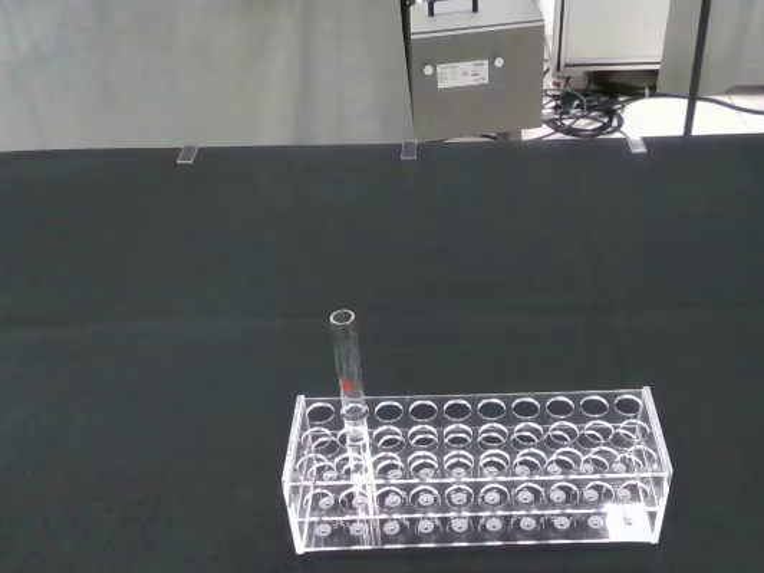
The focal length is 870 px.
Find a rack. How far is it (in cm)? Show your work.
Position in the image: (474, 471)
Endpoints: (283, 472), (669, 461)
Apparent size = sqrt((669 - 283)^2 + (472 - 461)^2) = 386 px
Real size ≈ 25.0 cm
Depth = focal length * real size / apparent size = 870 * 25.0 / 386 = 56.3 cm
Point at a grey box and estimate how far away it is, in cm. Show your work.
Position in the image: (477, 69)
Endpoints: (411, 70), (542, 70)
Apparent size = 542 - 411 = 131 px
Real size ≈ 30.3 cm
Depth = focal length * real size / apparent size = 870 * 30.3 / 131 = 201.2 cm
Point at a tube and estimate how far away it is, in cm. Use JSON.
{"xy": [348, 389], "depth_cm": 58.7}
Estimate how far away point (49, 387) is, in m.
0.735
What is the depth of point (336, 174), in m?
1.007
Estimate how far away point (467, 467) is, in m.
0.606
